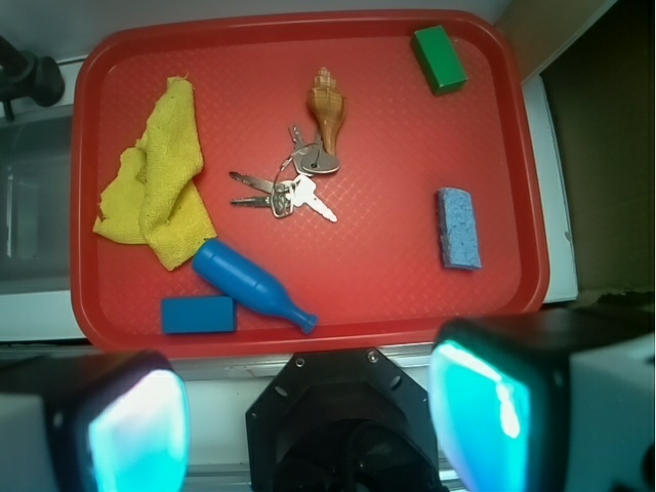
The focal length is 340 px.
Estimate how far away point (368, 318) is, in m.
0.318
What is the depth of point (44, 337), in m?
0.320
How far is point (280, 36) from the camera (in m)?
0.336
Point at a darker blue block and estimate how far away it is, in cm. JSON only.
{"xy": [197, 315], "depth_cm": 29.7}
